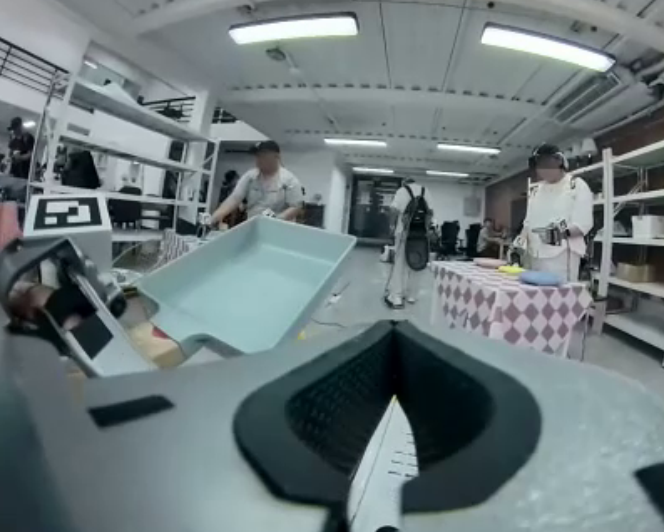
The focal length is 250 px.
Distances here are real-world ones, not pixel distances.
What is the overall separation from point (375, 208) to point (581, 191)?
165.71 inches

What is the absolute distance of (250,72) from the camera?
9.671 feet

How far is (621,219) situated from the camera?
1.625m

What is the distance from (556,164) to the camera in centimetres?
113.6

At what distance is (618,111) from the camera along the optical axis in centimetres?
135.5

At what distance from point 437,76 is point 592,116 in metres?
2.201

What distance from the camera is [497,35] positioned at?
1065mm

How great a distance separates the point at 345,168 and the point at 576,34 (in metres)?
4.598

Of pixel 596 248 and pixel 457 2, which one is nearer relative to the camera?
pixel 457 2

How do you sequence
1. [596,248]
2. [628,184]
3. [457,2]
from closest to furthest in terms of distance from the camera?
[457,2] < [628,184] < [596,248]

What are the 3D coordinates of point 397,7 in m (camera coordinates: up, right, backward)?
(2.191, 0.442, -1.387)

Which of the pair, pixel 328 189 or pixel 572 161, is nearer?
pixel 572 161

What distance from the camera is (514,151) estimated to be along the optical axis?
3779mm

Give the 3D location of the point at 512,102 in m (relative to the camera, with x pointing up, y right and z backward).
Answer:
(2.198, 2.473, -2.400)

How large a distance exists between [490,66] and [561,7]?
1278 millimetres

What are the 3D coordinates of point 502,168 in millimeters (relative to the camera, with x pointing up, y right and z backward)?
(1886, 3460, -4078)

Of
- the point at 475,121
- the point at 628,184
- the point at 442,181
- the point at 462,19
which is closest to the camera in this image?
the point at 462,19

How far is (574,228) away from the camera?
1.103 metres

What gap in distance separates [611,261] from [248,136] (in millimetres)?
6787

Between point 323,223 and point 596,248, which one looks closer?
point 596,248

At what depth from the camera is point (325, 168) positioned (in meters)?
5.080

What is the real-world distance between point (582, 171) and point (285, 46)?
151.00 inches

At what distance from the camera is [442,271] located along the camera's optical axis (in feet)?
5.034
